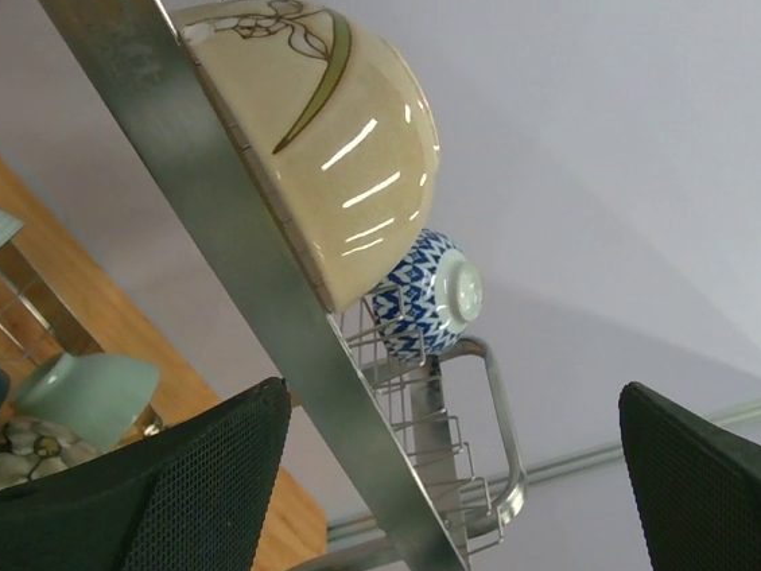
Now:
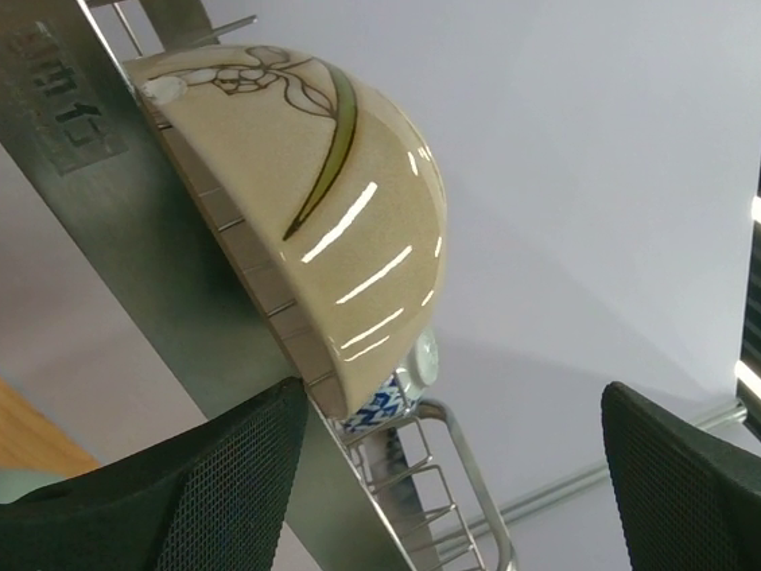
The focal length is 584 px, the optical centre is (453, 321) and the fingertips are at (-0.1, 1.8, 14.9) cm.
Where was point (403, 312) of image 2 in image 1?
[392, 222]
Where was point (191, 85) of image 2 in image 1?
[217, 30]
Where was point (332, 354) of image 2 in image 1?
[315, 250]
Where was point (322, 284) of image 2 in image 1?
[305, 190]
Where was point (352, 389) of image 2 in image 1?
[333, 284]
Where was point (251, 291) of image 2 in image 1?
[265, 199]
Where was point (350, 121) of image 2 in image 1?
[341, 63]
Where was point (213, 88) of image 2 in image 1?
[233, 33]
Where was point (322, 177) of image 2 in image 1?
[309, 106]
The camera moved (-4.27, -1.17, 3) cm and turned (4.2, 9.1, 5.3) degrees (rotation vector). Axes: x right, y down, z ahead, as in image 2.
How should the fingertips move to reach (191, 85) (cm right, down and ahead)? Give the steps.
In image 1: (217, 30)
Lens distortion: small
Without the rotation = (217, 30) rotated by (-4.2, -9.1, -5.3) degrees = (85, 88)
Disparity in x = 85 − 191 = -106 px
Pixels from centre = 85 − 453 = -368 px
Depth = (focal length × move right − pixels from centre × move ahead) / disparity = (584 × (-4.27) − (-368) × 3) / (-106) = (-2493.68 − (-1104)) / (-106) = -1389.68 / (-106) = 13.1 cm
Right of the camera = (x − centre x) × depth / focal length = (191 − 453) × 13.1 / 584 = -5.9 cm
Down from the camera = (y − centre y) × depth / focal length = (85 − 321) × 13.1 / 584 = -5.3 cm
Offset = (right, down, depth) − fingertips = (-5.9, -5.3, 13.1) − (-0.1, 1.8, 14.9) = (-5.8, -7.1, -1.8) cm
Between the fingers? no
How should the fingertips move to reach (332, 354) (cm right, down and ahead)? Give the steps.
In image 1: (315, 250)
Lens distortion: small
Without the rotation = (315, 250) rotated by (-4.2, -9.1, -5.3) degrees = (209, 309)
Disparity in x = 209 − 332 = -123 px
Pixels from centre = 209 − 453 = -244 px
Depth = (focal length × move right − pixels from centre × move ahead) / disparity = (584 × (-4.27) − (-244) × 3) / (-123) = (-2493.68 − (-732)) / (-123) = -1761.68 / (-123) = 14.3 cm
Right of the camera = (x − centre x) × depth / focal length = (332 − 453) × 14.3 / 584 = -3.0 cm
Down from the camera = (y − centre y) × depth / focal length = (354 − 321) × 14.3 / 584 = 0.8 cm
Offset = (right, down, depth) − fingertips = (-3.0, 0.8, 14.3) − (-0.1, 1.8, 14.9) = (-2.9, -1.0, -0.6) cm
Between the fingers? maybe
